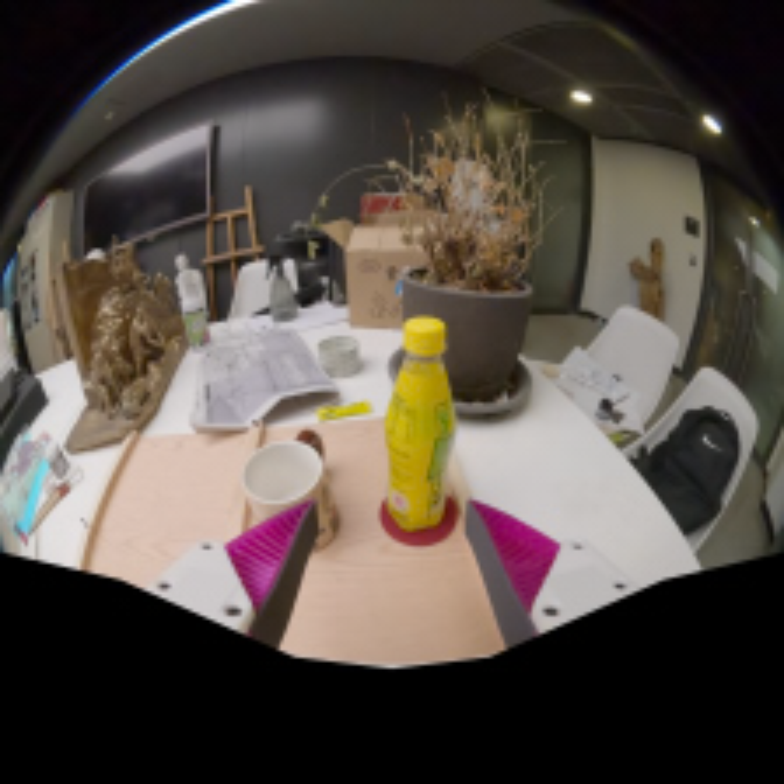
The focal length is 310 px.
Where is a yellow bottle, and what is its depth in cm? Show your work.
Pixel: (421, 414)
Endpoints: (386, 425), (453, 425)
Apparent span = 453 - 386 = 67 px
True span ≈ 5.4 cm
Depth = focal length * true span / apparent span = 310 * 5.4 / 67 = 25.0 cm
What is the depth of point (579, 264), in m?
3.078
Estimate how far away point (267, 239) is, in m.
2.035
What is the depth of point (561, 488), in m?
0.360
